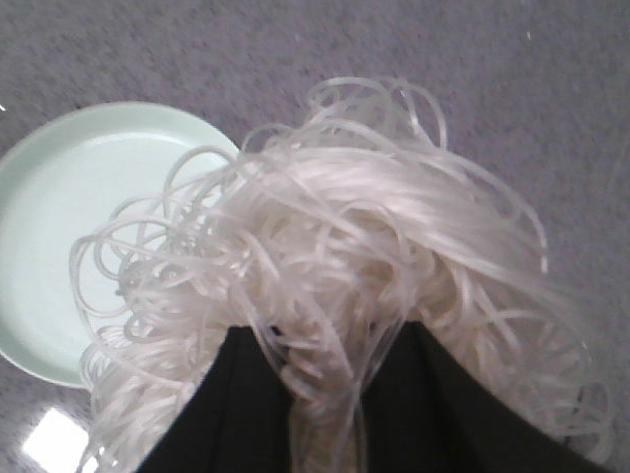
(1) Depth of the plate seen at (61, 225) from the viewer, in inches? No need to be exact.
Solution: 13 in
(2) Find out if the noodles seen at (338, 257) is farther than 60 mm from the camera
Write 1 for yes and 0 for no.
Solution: 1
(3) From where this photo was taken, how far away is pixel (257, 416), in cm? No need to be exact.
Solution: 9 cm
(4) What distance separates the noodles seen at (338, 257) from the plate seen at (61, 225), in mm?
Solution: 269 mm
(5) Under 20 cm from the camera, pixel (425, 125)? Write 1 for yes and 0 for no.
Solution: 0
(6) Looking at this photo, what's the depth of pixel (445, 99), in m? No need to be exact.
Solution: 0.39 m
